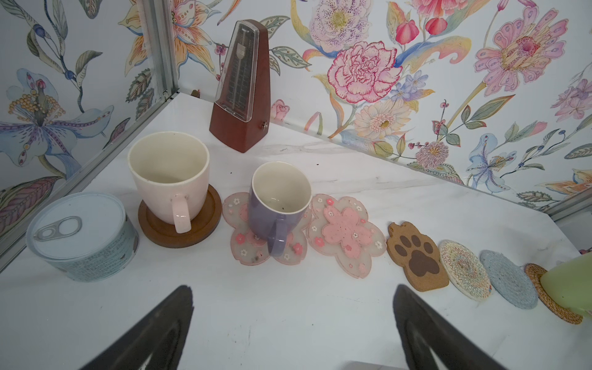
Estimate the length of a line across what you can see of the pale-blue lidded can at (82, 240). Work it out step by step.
Actual span ≈ 9.3 cm
Edge pixels: (61, 198), (102, 278)
Span in pixels = √((102 − 61)² + (278 − 198)²) = 90 px
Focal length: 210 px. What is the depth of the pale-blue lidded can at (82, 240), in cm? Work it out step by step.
Distance = focal length × actual span / span in pixels = 210 × 9.3 / 90 = 21.7 cm
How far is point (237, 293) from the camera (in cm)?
27.0
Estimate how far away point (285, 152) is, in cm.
46.8
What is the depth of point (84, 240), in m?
0.207
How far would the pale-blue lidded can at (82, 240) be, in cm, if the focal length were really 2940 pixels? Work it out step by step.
Distance = focal length × actual span / span in pixels = 2940 × 9.3 / 90 = 303.8 cm
